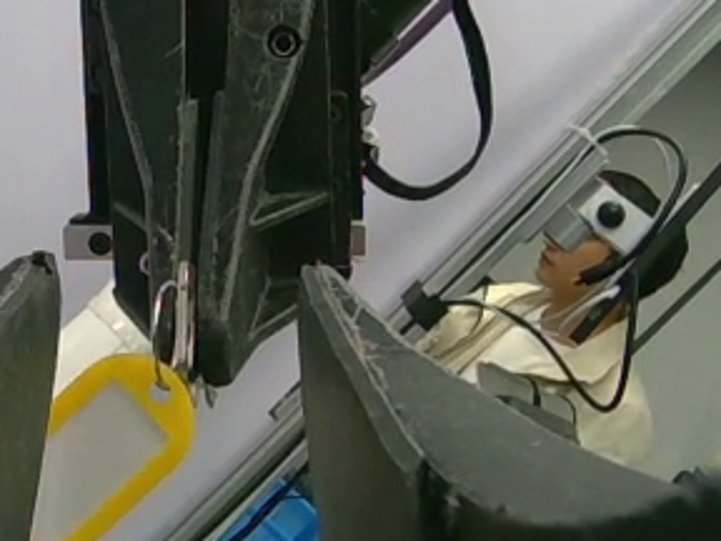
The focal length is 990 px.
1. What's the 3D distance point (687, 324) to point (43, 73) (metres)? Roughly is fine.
3.64 metres
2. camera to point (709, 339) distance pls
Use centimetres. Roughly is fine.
395 centimetres
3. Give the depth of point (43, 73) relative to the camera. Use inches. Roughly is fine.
32 inches
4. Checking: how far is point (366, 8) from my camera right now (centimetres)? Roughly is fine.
31 centimetres
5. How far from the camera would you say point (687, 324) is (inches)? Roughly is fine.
161 inches
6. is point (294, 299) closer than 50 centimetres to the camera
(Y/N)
Y
